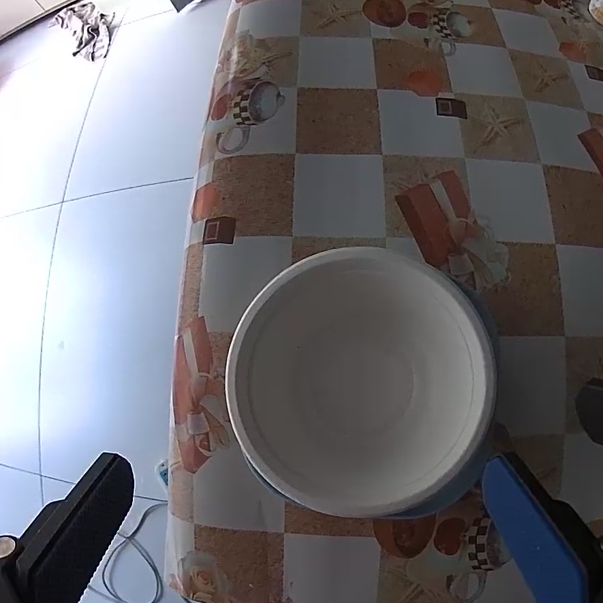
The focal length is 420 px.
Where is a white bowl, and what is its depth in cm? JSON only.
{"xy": [360, 366], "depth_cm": 24.2}
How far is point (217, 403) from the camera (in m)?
0.266
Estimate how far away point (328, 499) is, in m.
0.190
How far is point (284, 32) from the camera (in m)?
0.302
